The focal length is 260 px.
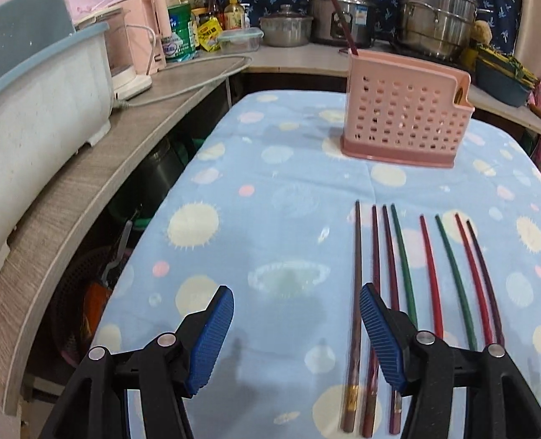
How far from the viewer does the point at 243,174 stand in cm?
34.0

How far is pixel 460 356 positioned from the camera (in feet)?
0.19

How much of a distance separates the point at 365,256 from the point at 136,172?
1.611 ft

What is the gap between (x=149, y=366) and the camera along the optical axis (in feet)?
0.20

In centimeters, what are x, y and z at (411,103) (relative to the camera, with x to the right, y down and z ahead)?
(17.5, -15.0, 26.7)

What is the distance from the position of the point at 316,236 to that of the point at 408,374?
20.9 cm

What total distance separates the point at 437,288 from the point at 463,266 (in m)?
0.05

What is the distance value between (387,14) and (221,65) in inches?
34.78

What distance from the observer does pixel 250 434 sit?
14.5cm

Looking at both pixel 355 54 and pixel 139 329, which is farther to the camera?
pixel 355 54

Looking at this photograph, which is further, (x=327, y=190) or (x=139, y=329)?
(x=327, y=190)

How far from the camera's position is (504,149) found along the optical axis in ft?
1.20

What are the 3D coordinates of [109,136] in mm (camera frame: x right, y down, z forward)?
(-259, -130, 336)

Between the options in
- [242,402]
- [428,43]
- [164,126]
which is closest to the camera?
[242,402]

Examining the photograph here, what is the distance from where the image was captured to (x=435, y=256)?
230 mm

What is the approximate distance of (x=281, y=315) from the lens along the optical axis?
0.21 m

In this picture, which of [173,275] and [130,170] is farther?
[130,170]

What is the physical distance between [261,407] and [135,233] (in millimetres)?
473

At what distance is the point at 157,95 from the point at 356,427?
1.857 ft

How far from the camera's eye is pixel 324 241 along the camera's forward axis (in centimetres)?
25.8

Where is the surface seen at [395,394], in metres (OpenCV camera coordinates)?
(0.094, 0.138, 0.149)

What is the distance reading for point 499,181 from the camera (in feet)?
0.97

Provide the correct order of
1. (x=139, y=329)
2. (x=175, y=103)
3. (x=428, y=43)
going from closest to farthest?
(x=139, y=329) → (x=175, y=103) → (x=428, y=43)
